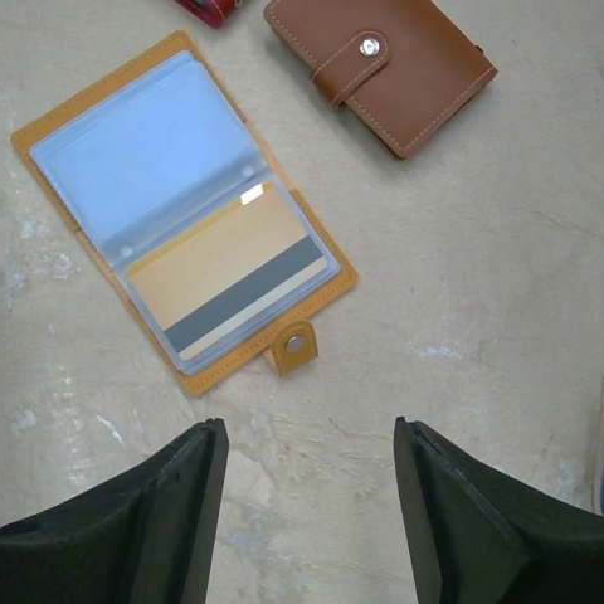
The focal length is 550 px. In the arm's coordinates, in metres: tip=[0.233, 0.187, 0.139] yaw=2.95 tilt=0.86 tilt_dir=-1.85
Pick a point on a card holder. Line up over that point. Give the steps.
Card holder: at (173, 194)
Spot straight below the gripper: (281, 412)
Gap right in the picture ≈ -0.054 m
Gap up in the picture ≈ 0.107 m
Picture right, in the arm's axes = (cos(yaw), sin(yaw)) = (cos(2.95), sin(2.95)) = (-0.982, 0.190)
Picture up, in the arm's axes = (-sin(yaw), cos(yaw)) = (-0.190, -0.982)
Move = gap right × picture right + gap up × picture up = -0.054 × (-0.982, 0.190) + 0.107 × (-0.190, -0.982) = (0.033, -0.115) m
New position = tip + move = (0.233, 0.187) + (0.033, -0.115) = (0.266, 0.072) m
Distance to move = √(0.033² + (-0.115)²) = 0.120 m
Lined up before moving (within 0.02 m)? 0.120 ≥ 0.02, so no
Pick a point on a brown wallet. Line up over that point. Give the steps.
Brown wallet: at (399, 66)
Spot straight below the gripper: (281, 412)
Gap right in the picture ≈ 0.057 m
Gap up in the picture ≈ 0.173 m
Picture right, in the arm's axes = (cos(yaw), sin(yaw)) = (cos(2.95), sin(2.95)) = (-0.982, 0.190)
Picture up, in the arm's axes = (-sin(yaw), cos(yaw)) = (-0.190, -0.982)
Move = gap right × picture right + gap up × picture up = 0.057 × (-0.982, 0.190) + 0.173 × (-0.190, -0.982) = (-0.089, -0.159) m
New position = tip + move = (0.233, 0.187) + (-0.089, -0.159) = (0.144, 0.028) m
Distance to move = √((-0.089)² + (-0.159)²) = 0.182 m
Lined up before moving (within 0.02 m)? 0.182 ≥ 0.02, so no
